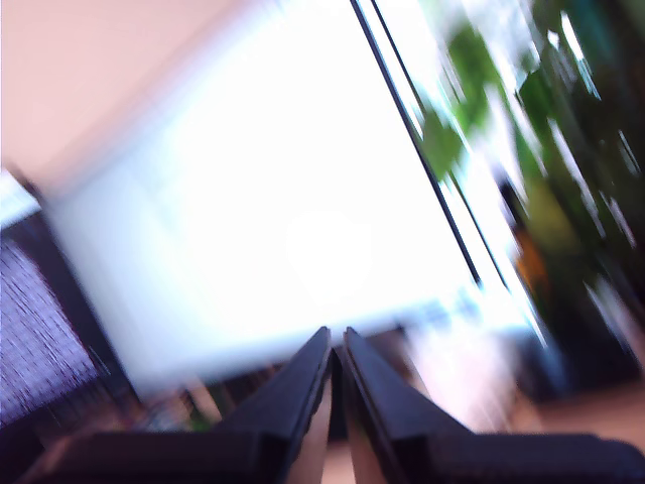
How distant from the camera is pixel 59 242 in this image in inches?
25.76

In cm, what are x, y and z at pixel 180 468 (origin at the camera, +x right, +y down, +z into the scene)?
(-1.7, 2.6, 5.2)

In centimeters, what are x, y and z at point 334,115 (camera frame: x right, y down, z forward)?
(0.5, -12.2, 43.9)

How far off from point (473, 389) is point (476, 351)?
0.037 meters

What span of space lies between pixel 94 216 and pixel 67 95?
0.670 feet

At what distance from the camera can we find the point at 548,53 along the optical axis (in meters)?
0.438

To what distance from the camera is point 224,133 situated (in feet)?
1.604

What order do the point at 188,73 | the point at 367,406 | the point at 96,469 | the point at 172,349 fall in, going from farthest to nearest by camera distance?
the point at 172,349 → the point at 188,73 → the point at 367,406 → the point at 96,469

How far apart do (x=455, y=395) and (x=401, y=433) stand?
410 millimetres

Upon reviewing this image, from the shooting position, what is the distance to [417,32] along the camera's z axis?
18.80 inches

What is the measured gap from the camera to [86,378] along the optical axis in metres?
0.765

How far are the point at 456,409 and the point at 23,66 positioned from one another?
0.744 meters

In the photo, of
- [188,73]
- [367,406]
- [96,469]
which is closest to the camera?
[96,469]

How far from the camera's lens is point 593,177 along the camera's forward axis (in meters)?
0.421

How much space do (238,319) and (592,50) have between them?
0.469 m

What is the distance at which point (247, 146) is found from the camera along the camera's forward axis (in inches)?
19.06

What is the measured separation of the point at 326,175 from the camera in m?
0.462

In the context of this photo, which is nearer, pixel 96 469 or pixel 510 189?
pixel 96 469

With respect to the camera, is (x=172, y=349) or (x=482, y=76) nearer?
(x=482, y=76)

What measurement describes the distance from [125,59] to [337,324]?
0.453 m

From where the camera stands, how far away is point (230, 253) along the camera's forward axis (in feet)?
1.764

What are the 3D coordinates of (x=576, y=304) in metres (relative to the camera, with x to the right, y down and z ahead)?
(0.248, 0.062, 0.460)
